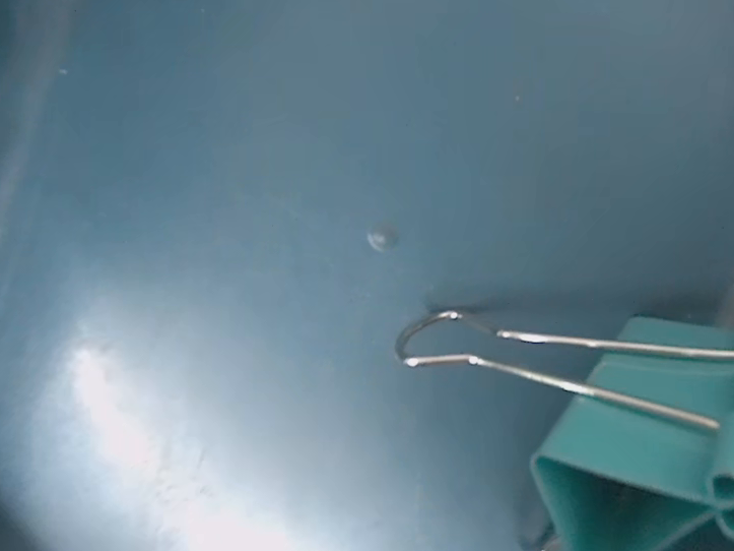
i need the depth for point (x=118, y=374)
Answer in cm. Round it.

roughly 14 centimeters

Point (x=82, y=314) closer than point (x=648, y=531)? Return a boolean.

false

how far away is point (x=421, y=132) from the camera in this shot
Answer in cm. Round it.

roughly 12 centimeters

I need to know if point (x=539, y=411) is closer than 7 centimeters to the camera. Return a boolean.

false

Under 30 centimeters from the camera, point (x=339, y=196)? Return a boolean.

true

